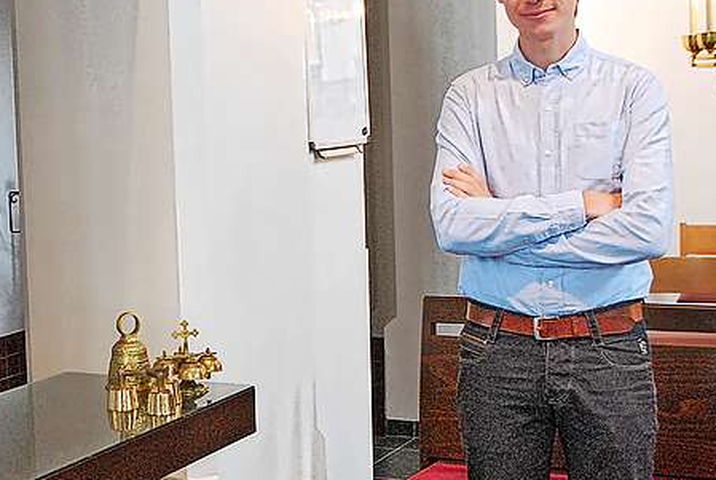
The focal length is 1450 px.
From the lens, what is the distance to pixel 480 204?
2.94 metres

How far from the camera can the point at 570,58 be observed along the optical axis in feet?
9.81

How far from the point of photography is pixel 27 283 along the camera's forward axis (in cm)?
389

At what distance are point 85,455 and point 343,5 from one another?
278cm

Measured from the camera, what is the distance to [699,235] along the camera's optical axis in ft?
20.8

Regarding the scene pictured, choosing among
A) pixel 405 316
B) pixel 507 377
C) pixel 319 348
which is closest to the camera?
pixel 507 377

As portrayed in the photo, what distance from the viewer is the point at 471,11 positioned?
6.13 meters

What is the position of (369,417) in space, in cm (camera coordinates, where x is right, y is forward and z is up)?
(3, 487, -59)

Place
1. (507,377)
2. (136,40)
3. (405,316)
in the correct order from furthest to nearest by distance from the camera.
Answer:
(405,316)
(136,40)
(507,377)

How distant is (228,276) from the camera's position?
12.5 feet

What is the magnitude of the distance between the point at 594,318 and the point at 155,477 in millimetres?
1064

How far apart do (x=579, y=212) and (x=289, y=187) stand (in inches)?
56.0

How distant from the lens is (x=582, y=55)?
3002mm

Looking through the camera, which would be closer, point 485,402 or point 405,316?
point 485,402

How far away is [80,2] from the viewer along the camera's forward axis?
374cm

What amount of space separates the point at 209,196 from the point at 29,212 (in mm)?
548

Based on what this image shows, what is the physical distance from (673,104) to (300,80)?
408 cm

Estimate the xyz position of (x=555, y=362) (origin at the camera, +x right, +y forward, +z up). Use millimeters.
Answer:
(386, 2931, -242)

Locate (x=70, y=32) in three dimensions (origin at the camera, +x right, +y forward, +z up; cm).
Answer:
(-76, 376, 55)

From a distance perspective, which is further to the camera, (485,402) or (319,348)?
(319,348)

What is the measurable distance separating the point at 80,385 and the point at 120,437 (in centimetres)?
52

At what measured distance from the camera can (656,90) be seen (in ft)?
9.78

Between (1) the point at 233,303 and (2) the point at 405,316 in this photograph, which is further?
(2) the point at 405,316
